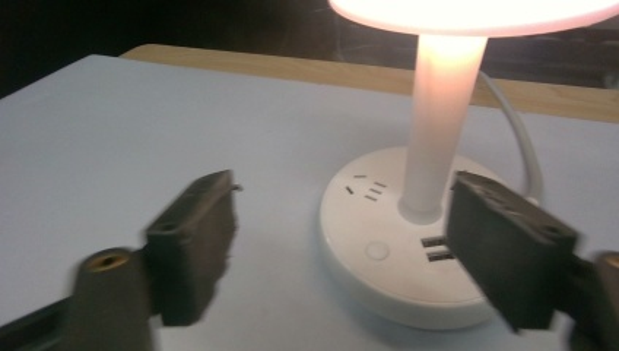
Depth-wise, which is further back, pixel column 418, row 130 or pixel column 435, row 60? pixel column 418, row 130
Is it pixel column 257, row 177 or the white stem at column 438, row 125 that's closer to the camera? white stem at column 438, row 125
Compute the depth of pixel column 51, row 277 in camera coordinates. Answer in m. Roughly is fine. 0.21
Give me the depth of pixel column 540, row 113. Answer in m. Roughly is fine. 0.31
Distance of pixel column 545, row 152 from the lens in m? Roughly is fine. 0.25
